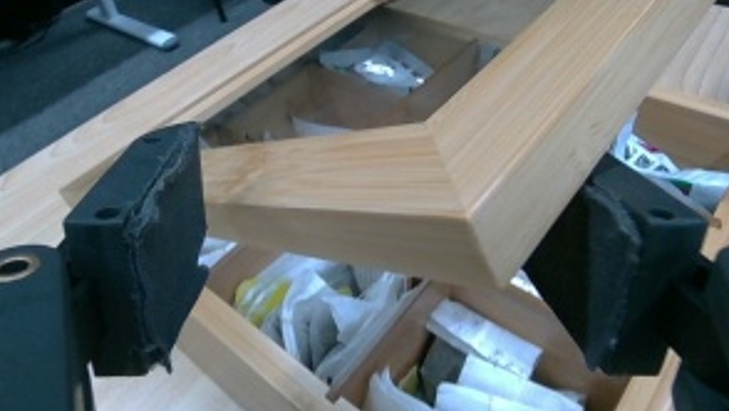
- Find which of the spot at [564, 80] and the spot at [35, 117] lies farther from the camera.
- It's the spot at [35, 117].
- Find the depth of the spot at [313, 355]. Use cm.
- That's 20.5 centimetres.
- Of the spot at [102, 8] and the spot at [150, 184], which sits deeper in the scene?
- The spot at [102, 8] is the more distant one.
